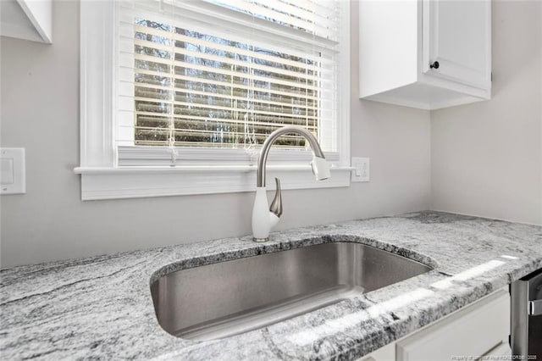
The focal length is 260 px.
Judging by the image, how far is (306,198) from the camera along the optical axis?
3.69 feet

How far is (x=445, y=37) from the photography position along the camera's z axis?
105cm

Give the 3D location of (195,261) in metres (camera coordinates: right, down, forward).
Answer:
(-0.22, 0.23, 0.76)

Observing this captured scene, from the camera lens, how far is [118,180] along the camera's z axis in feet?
2.57

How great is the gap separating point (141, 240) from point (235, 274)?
313 mm

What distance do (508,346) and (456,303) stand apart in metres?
0.36

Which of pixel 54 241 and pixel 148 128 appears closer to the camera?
pixel 54 241

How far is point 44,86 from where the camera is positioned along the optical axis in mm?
707

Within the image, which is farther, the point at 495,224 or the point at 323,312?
the point at 495,224

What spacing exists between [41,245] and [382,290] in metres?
0.86

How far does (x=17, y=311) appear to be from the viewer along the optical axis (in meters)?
0.47

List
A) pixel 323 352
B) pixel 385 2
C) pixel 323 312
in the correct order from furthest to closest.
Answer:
pixel 385 2
pixel 323 312
pixel 323 352

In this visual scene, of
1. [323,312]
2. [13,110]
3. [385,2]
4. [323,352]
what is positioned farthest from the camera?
[385,2]

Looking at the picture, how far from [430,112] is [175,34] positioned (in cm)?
141

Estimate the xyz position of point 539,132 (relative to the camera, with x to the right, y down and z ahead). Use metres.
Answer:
(1.15, -0.21, 1.13)

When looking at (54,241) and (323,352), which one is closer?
(323,352)

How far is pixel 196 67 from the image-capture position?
94cm

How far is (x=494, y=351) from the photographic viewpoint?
640 millimetres

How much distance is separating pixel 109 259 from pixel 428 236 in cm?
105

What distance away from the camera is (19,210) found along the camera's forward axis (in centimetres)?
69

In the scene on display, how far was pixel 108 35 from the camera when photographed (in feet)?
2.57

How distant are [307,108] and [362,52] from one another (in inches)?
15.5

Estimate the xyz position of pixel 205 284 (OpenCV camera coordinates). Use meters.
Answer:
(-0.19, 0.31, 0.78)
